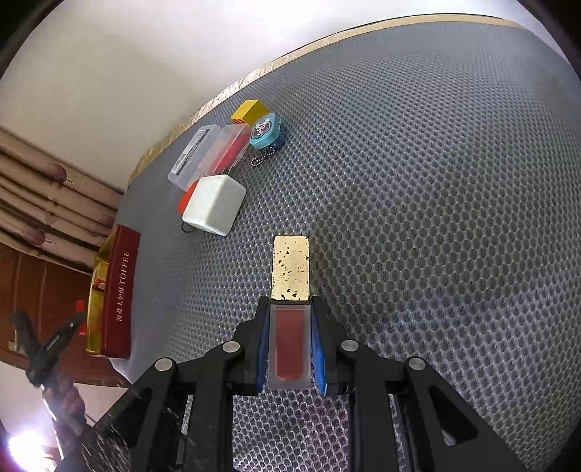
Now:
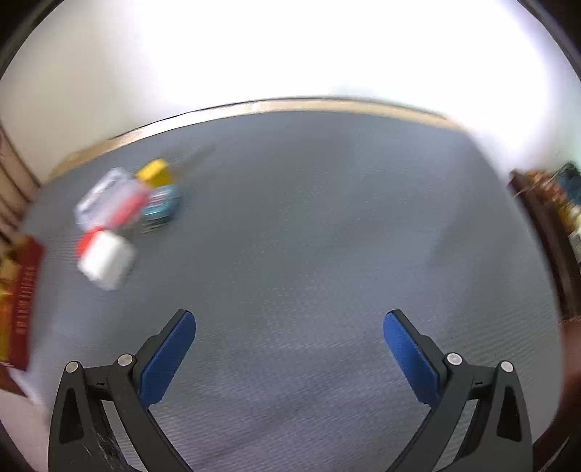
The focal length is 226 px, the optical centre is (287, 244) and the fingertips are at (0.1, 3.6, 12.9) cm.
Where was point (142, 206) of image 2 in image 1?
[243, 141]
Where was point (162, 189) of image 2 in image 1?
[262, 119]
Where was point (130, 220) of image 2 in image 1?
[233, 160]
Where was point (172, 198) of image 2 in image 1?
[275, 123]
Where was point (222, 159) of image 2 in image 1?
[314, 86]
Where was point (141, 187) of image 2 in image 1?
[237, 127]
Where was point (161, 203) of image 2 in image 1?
[264, 130]
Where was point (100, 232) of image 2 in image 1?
[201, 180]
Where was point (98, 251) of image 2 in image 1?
[203, 198]
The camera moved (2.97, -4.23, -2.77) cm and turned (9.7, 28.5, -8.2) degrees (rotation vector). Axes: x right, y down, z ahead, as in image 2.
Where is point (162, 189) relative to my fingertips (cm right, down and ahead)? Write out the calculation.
Match in image 1: (262, 119)
Lens distortion: too large to triangulate
Estimated depth: about 22.1 cm
Right of the camera: about -14.1 cm
Down from the camera: about -6.2 cm
Offset = (right, down, depth) - fingertips = (-14.1, -6.2, 22.1) - (0.1, 3.6, 12.9) = (-14.2, -9.8, 9.2) cm
Between the fingers? no
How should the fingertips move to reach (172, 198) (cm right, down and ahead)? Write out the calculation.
Match in image 1: (275, 123)
Lens distortion: too large to triangulate
Estimated depth: about 22.1 cm
Right of the camera: about -12.6 cm
Down from the camera: about -5.0 cm
Offset = (right, down, depth) - fingertips = (-12.6, -5.0, 22.1) - (0.1, 3.6, 12.9) = (-12.7, -8.6, 9.2) cm
Between the fingers? no
